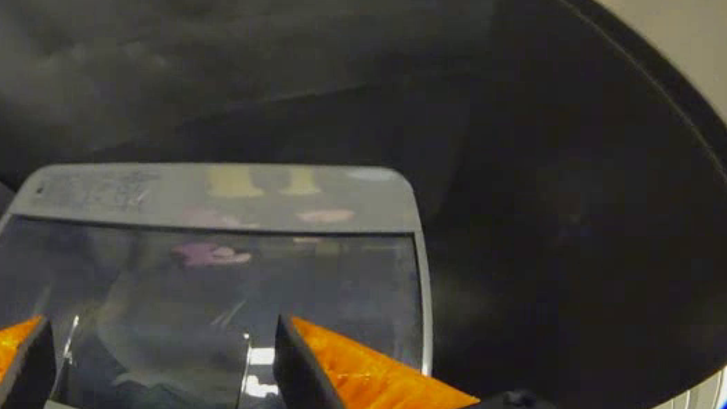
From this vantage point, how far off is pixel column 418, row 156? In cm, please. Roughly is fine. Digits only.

94

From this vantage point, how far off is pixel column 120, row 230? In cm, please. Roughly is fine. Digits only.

33

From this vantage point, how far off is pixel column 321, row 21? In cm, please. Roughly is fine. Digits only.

69

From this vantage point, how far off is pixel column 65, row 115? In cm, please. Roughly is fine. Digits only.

60

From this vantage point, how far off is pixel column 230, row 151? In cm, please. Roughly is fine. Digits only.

77

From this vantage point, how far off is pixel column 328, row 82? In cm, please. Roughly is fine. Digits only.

76

